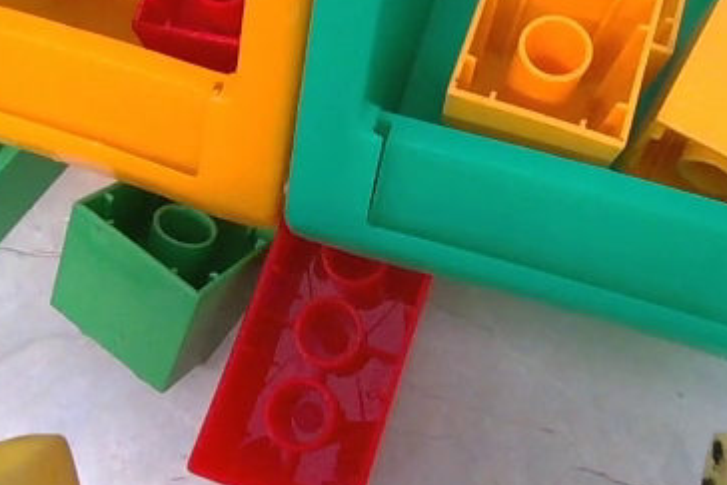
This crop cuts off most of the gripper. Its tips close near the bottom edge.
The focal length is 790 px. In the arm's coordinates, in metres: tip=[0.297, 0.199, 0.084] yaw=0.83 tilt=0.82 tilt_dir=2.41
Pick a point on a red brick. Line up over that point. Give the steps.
Red brick: at (310, 380)
Spot straight below the gripper: (393, 475)
Error right in the picture ≈ -0.015 m
Error up in the picture ≈ 0.018 m
Picture right, in the arm's axes = (cos(yaw), sin(yaw)) = (cos(0.83), sin(0.83)) = (0.675, 0.738)
Picture up, in the arm's axes = (-sin(yaw), cos(yaw)) = (-0.738, 0.675)
Move = error right × picture right + error up × picture up = -0.015 × (0.675, 0.738) + 0.018 × (-0.738, 0.675) = (-0.023, 0.001) m
Target = tip + move = (0.297, 0.199) + (-0.023, 0.001) = (0.274, 0.200) m
Distance to move = √((-0.023)² + 0.001²) = 0.023 m
Lined up before moving (within 0.02 m)? 0.023 ≥ 0.02, so no
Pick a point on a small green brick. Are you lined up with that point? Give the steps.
Small green brick: at (156, 278)
Spot straight below the gripper: (393, 475)
Error right in the picture ≈ -0.043 m
Error up in the picture ≈ 0.035 m
Picture right, in the arm's axes = (cos(yaw), sin(yaw)) = (cos(0.83), sin(0.83)) = (0.675, 0.738)
Picture up, in the arm's axes = (-sin(yaw), cos(yaw)) = (-0.738, 0.675)
Move = error right × picture right + error up × picture up = -0.043 × (0.675, 0.738) + 0.035 × (-0.738, 0.675) = (-0.055, -0.008) m
Target = tip + move = (0.297, 0.199) + (-0.055, -0.008) = (0.242, 0.191) m
Distance to move = √((-0.055)² + (-0.008)²) = 0.056 m
Lined up (within 0.02 m)? 0.056 ≥ 0.02, so no
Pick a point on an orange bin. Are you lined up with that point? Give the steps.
Orange bin: at (8, 66)
Spot straight below the gripper: (393, 475)
Error right in the picture ≈ -0.070 m
Error up in the picture ≈ 0.073 m
Picture right, in the arm's axes = (cos(yaw), sin(yaw)) = (cos(0.83), sin(0.83)) = (0.675, 0.738)
Picture up, in the arm's axes = (-sin(yaw), cos(yaw)) = (-0.738, 0.675)
Move = error right × picture right + error up × picture up = -0.070 × (0.675, 0.738) + 0.073 × (-0.738, 0.675) = (-0.101, -0.002) m
Target = tip + move = (0.297, 0.199) + (-0.101, -0.002) = (0.196, 0.197) m
Distance to move = √((-0.101)² + (-0.002)²) = 0.101 m
Lined up (within 0.02 m)? 0.101 ≥ 0.02, so no
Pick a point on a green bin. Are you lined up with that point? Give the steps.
Green bin: at (606, 218)
Spot straight below the gripper: (393, 475)
Error right in the picture ≈ 0.037 m
Error up in the picture ≈ 0.041 m
Picture right, in the arm's axes = (cos(yaw), sin(yaw)) = (cos(0.83), sin(0.83)) = (0.675, 0.738)
Picture up, in the arm's axes = (-sin(yaw), cos(yaw)) = (-0.738, 0.675)
Move = error right × picture right + error up × picture up = 0.037 × (0.675, 0.738) + 0.041 × (-0.738, 0.675) = (-0.005, 0.055) m
Target = tip + move = (0.297, 0.199) + (-0.005, 0.055) = (0.292, 0.254) m
Distance to move = √((-0.005)² + 0.055²) = 0.055 m
Lined up (within 0.02 m)? 0.055 ≥ 0.02, so no
